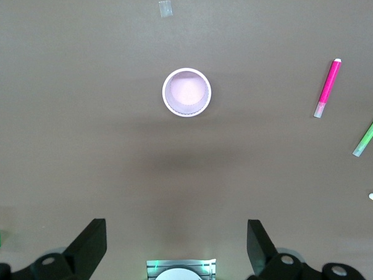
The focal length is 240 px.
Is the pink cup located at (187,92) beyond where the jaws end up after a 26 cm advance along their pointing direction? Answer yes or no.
Yes
